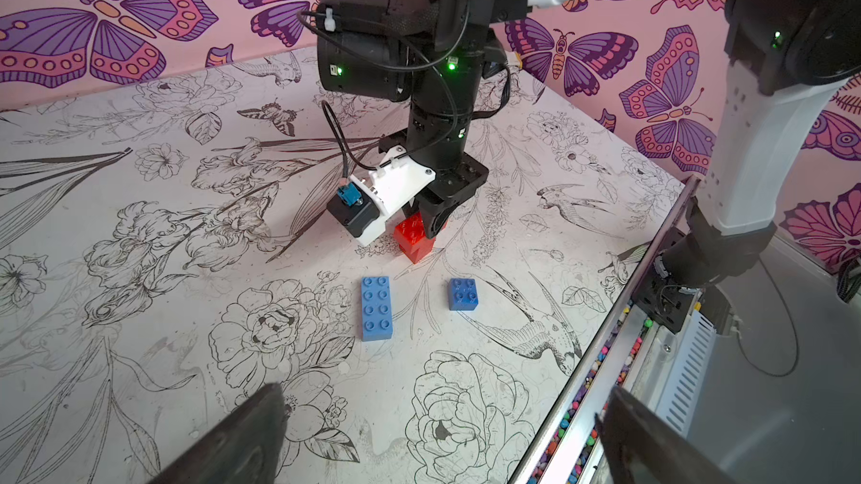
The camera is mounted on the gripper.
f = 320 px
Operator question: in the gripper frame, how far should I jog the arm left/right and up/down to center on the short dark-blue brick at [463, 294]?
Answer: Right by 0.8 inches, down by 6.3 inches
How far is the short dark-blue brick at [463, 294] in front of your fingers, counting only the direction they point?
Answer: Around 9.6 inches
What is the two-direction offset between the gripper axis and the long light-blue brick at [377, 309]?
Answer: Left by 3.0 inches, down by 6.1 inches
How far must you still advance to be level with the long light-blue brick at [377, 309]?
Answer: Around 8.4 inches
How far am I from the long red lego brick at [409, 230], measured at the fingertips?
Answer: Around 11.4 inches
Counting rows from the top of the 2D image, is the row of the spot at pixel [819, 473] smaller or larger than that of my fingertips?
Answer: Larger
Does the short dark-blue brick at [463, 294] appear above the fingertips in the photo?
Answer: Yes
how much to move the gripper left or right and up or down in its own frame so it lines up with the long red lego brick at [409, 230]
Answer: Left by 1.7 inches, down by 3.7 inches
